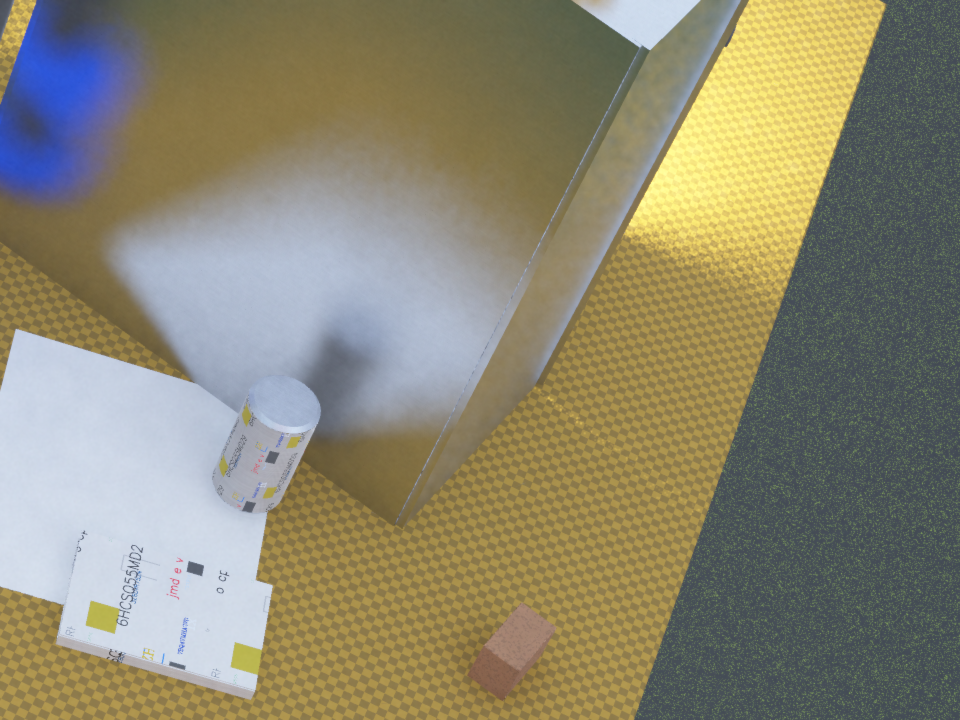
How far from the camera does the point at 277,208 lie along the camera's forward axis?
325.7 cm

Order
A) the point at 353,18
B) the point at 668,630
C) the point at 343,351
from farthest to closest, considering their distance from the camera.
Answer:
1. the point at 668,630
2. the point at 343,351
3. the point at 353,18

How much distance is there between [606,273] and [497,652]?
1.828 ft

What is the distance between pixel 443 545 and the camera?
3401mm

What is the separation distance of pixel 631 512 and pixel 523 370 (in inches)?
7.03

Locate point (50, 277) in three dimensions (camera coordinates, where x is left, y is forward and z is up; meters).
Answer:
(0.394, 3.452, 0.076)

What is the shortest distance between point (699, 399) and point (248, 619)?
593 millimetres

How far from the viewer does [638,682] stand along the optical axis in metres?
3.372

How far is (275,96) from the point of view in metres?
3.188

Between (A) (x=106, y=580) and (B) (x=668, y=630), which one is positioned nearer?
(A) (x=106, y=580)

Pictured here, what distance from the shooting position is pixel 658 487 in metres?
3.539

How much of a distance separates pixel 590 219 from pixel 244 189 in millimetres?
302

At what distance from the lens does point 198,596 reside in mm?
3249

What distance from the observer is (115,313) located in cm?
343.3

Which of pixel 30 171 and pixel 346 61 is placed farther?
pixel 30 171

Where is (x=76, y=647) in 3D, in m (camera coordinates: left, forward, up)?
(0.341, 3.181, -0.243)

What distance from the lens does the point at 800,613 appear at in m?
4.556
